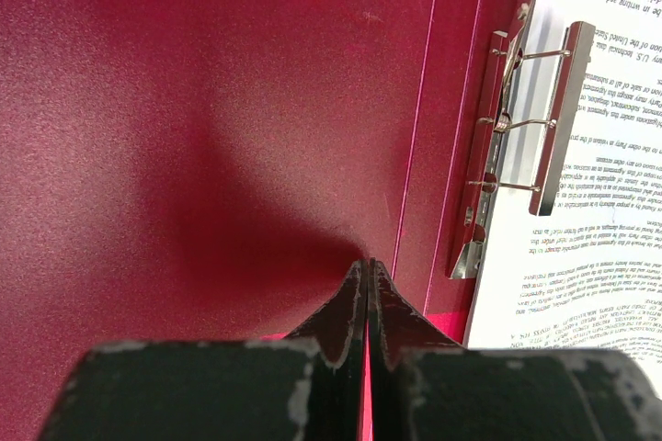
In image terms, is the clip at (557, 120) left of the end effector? no
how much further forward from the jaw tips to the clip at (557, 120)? 39 mm
